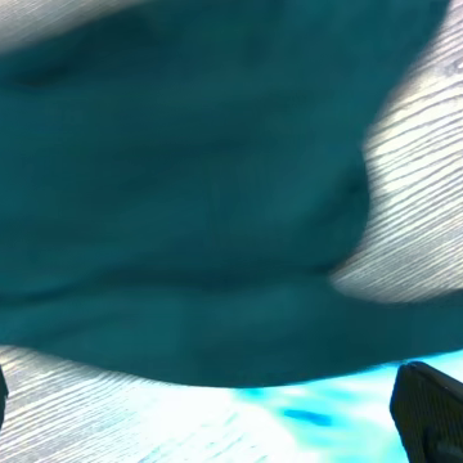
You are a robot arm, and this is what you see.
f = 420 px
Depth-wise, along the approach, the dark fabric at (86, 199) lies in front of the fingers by 27.5 cm.
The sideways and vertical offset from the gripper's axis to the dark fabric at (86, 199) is 10.0 cm to the left and 5.8 cm down.
